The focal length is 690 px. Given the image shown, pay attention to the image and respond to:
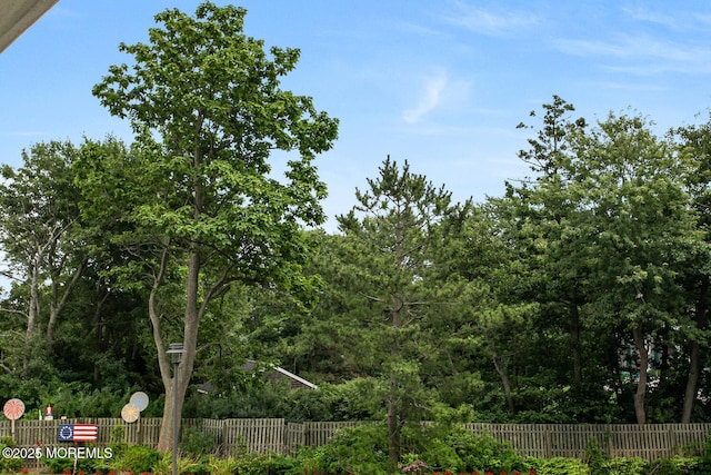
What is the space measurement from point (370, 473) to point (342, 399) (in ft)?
24.3

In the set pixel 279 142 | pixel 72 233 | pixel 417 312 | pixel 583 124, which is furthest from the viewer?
pixel 583 124

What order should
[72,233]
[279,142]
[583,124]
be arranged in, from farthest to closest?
[583,124] → [72,233] → [279,142]

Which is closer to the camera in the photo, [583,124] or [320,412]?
[320,412]

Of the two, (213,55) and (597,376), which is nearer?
(213,55)

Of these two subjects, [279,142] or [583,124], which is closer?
[279,142]

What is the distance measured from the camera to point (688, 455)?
848 inches

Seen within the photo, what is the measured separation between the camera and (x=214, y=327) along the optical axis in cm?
2409

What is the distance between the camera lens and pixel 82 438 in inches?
803

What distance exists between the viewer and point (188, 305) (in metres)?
21.4

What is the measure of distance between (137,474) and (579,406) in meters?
14.7

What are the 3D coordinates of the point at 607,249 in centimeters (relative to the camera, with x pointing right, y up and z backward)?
(794, -39, -2169)

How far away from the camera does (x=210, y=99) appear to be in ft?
68.9

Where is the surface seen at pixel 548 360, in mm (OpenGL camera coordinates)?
(7319, -4683, -26109)

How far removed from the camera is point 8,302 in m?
31.7

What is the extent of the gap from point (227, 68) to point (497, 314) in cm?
1038

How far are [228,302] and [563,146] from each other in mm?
17911

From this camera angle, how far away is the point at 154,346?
2595 centimetres

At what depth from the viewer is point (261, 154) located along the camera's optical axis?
22047 mm

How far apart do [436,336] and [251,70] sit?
1010 cm

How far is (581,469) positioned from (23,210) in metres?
22.7

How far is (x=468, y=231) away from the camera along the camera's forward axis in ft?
61.6

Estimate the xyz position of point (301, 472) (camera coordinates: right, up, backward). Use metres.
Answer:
(-1.51, -6.56, -19.23)
